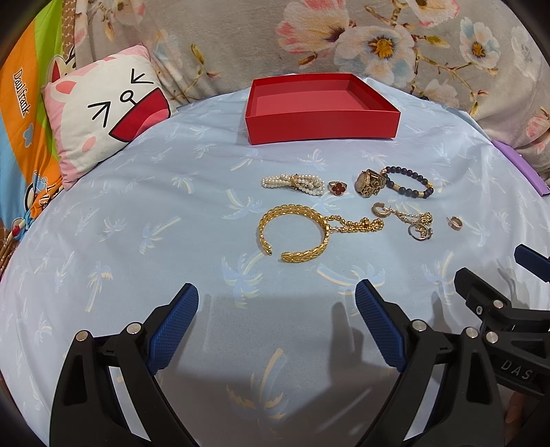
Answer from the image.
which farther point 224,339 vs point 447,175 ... Point 447,175.
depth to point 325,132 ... 29 centimeters.
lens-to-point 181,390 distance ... 9 centimeters.
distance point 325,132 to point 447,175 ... 20 centimeters.
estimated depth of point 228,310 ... 13 centimeters.
